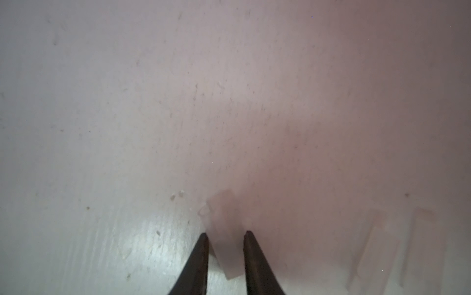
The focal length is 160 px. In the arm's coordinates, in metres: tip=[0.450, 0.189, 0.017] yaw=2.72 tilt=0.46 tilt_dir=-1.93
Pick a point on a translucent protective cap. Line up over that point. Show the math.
Translucent protective cap: at (224, 216)
Going straight down, the gripper lands at: (228, 237)
Offset right in the picture ≈ -0.003 m
Offset up in the picture ≈ 0.012 m
Picture right, in the arm's axes = (cos(yaw), sin(yaw)) = (cos(2.72), sin(2.72)) = (-0.912, 0.409)
Picture up, in the arm's axes = (-sin(yaw), cos(yaw)) = (-0.409, -0.912)
Move = offset right · picture right + offset up · picture up = -0.003 · (-0.912, 0.409) + 0.012 · (-0.409, -0.912) = (-0.002, -0.012) m
New position = tip + move = (0.450, 0.189) + (-0.002, -0.012) = (0.448, 0.177) m
Length of the move = √((-0.002)² + (-0.012)²) = 0.012 m
Lined up before the move (within 0.02 m)? 0.012 < 0.02, so yes
